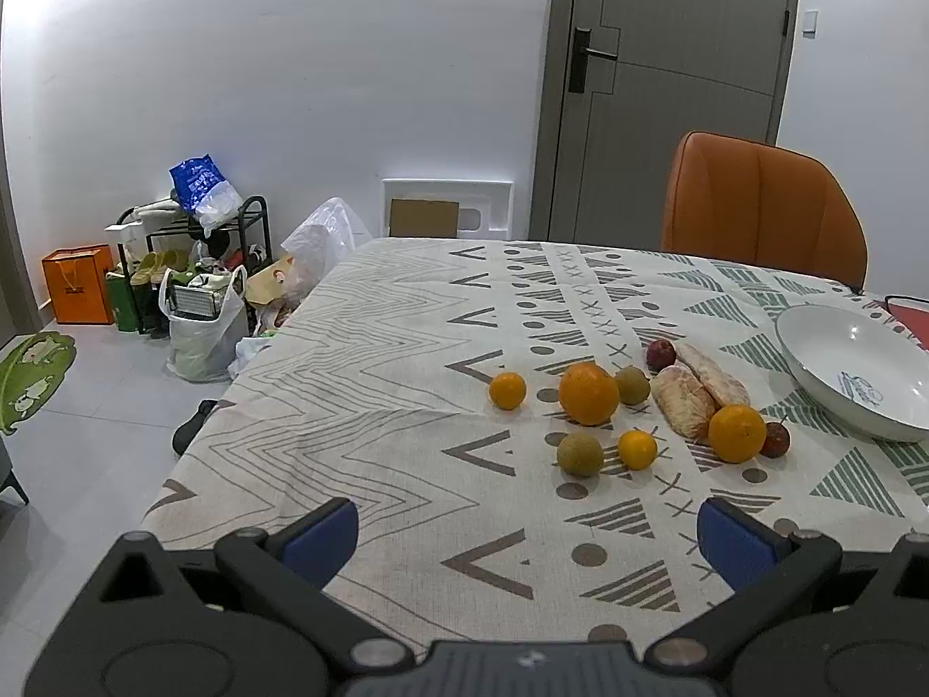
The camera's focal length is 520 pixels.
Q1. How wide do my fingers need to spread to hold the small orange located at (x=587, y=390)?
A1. 4 cm or so.

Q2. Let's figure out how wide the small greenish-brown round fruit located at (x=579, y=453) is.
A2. Just about 3 cm.

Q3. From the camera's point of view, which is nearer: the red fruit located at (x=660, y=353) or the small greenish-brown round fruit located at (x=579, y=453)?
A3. The small greenish-brown round fruit is nearer the lens.

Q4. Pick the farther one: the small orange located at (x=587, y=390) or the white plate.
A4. The white plate, it's more distant.

